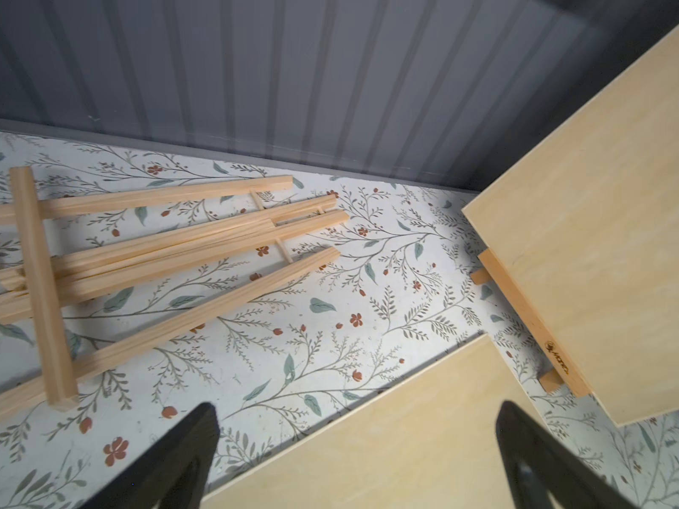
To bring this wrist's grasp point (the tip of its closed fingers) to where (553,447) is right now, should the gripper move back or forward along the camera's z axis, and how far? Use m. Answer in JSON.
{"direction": "back", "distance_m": 0.026}

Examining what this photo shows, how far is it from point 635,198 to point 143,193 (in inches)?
21.37

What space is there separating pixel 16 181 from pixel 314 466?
36.4 centimetres

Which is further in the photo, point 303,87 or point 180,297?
point 303,87

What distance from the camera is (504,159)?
52.7cm

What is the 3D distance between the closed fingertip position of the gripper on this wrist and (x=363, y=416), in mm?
214

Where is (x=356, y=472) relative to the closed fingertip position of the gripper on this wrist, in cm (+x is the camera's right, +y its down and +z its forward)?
(1.0, 13.5, 16.4)

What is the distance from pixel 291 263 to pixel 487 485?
301mm

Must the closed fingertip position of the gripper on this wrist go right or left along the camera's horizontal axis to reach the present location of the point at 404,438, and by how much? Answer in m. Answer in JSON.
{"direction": "right", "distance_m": 0.060}

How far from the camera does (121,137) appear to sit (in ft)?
1.39

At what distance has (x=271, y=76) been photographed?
0.38 meters

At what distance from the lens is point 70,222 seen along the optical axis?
319mm

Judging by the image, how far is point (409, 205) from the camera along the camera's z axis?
0.48m

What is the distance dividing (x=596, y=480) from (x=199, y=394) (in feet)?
0.93

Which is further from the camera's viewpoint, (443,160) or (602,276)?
(443,160)

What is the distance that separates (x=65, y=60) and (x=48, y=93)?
5.5 cm

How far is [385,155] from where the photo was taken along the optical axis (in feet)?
1.64

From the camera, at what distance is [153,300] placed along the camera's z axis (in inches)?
11.79

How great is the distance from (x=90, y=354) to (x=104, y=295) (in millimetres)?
70

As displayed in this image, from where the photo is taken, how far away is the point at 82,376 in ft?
0.77

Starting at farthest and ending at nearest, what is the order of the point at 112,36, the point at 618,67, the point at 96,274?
the point at 618,67, the point at 112,36, the point at 96,274

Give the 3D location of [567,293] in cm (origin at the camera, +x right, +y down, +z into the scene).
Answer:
(27.2, 4.4, 32.5)

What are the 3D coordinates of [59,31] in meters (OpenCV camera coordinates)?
(-0.302, -0.226, 0.326)

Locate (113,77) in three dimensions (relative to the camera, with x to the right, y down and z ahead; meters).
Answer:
(-0.276, -0.204, 0.366)

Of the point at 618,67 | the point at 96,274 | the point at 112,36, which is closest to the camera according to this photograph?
the point at 96,274

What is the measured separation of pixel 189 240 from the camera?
327 mm
